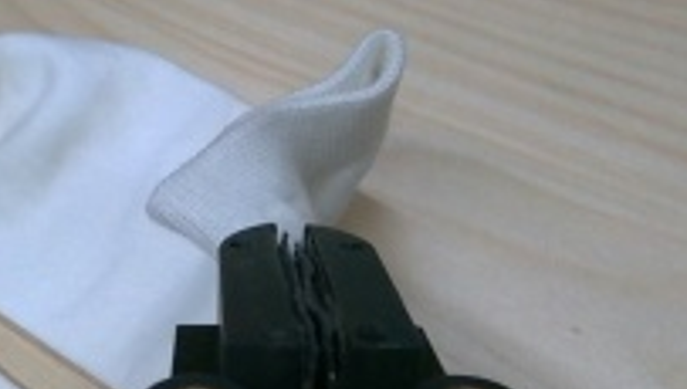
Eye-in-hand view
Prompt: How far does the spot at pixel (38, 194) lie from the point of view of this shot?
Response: About 18.7 cm.

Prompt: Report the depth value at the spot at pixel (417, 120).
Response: About 19.1 cm.

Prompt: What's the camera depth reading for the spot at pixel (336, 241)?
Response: About 10.0 cm.

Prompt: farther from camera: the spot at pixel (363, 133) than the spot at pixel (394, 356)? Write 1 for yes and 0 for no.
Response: 1

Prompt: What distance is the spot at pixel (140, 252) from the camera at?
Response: About 17.5 cm.

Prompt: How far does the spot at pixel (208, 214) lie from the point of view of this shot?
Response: About 13.7 cm.

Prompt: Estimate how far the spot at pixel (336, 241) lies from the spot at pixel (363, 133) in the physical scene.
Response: About 4.8 cm.

